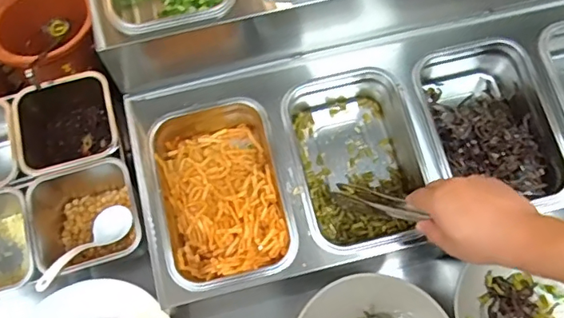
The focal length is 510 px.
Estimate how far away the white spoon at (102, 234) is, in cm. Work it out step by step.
Edges: (35, 289), (130, 210)
Real span across the line of sight ≈ 17.0 cm
Apparent span = √((130 - 35)² + (289 - 210)²) = 124 px
Distance from the camera = focal length × real span / apparent span = 510 × 17.0 / 124 = 69.9 cm
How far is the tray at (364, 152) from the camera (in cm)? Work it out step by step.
Edges: (333, 76), (375, 250)
Real span across the line of sight ≈ 24.8 cm
Apparent span = √((375 - 333)² + (250 - 76)²) = 179 px
Distance from the camera = focal length × real span / apparent span = 510 × 24.8 / 179 = 70.7 cm
